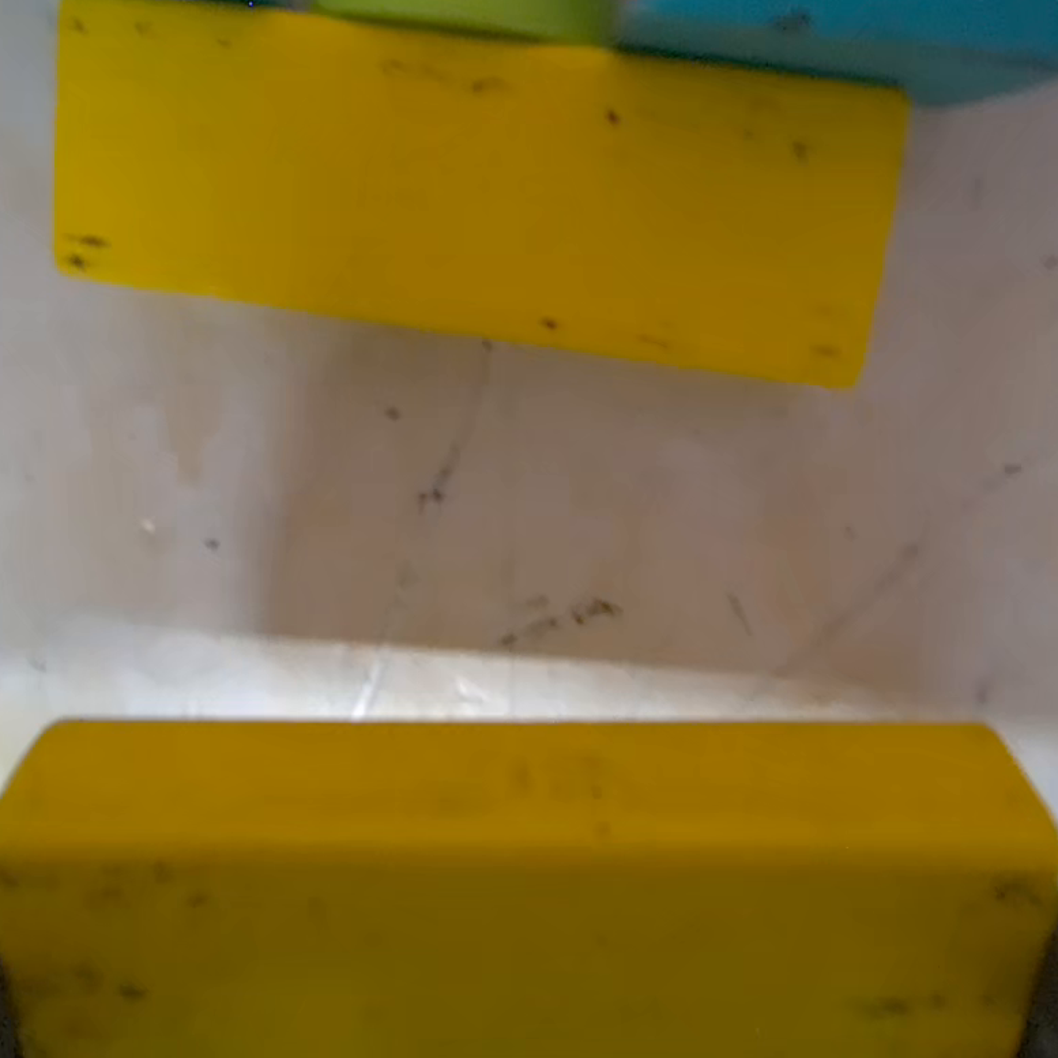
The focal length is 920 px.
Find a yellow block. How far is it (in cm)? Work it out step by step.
Position in the image: (531, 194)
Endpoints: (56, 130), (886, 240)
Size in pixels = √((886 - 56)² + (240 - 130)²) = 837 px
True size ≈ 9.0 cm
Distance from the camera = focal length × true size / size in pixels = 920 × 9.0 / 837 = 9.9 cm
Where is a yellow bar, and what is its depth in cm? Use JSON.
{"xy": [278, 903], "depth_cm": 7.6}
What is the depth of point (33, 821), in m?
0.077
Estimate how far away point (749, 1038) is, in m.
0.081
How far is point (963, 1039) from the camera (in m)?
0.081
